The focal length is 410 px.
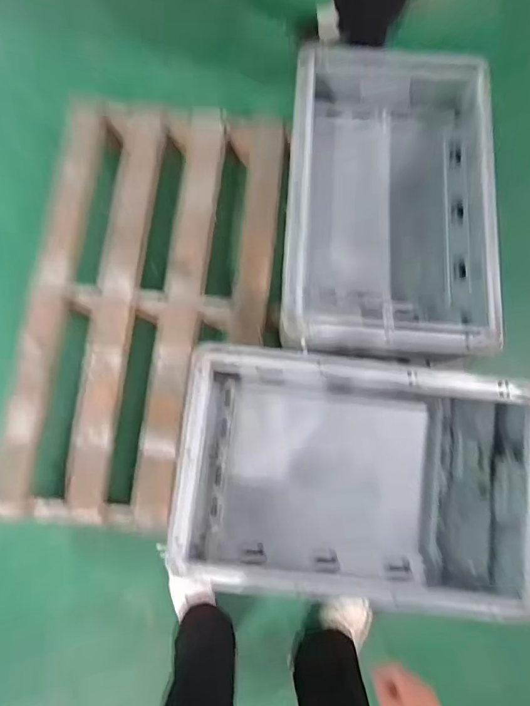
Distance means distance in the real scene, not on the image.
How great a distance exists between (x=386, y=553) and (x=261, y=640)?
1.072 ft

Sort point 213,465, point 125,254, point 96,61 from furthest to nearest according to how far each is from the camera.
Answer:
point 96,61 > point 125,254 > point 213,465

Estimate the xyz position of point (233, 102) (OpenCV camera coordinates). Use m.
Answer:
(-0.089, -0.723, 1.187)

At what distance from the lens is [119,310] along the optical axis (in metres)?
0.92

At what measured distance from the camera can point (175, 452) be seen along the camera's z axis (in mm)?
886

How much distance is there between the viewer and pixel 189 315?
0.93 metres

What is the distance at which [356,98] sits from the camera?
98.2cm

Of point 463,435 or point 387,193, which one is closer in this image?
point 463,435

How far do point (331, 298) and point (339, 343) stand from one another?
0.561 ft

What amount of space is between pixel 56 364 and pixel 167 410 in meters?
0.27

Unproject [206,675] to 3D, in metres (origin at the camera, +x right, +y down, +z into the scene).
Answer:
(-0.105, 0.579, 0.741)

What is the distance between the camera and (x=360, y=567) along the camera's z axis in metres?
0.83

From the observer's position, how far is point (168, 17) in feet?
4.39

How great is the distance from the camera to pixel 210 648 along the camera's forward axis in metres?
0.78

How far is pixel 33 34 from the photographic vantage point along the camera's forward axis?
1.38 metres

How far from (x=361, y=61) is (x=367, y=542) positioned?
3.477ft

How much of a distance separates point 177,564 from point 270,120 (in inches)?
42.59

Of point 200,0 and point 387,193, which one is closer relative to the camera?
point 387,193

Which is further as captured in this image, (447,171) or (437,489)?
(447,171)

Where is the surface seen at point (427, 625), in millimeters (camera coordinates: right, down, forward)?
(542, 909, 1374)

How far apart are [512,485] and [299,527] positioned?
1.408ft

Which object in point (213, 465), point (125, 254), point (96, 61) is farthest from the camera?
point (96, 61)

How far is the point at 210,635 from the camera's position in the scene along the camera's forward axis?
80.7 cm
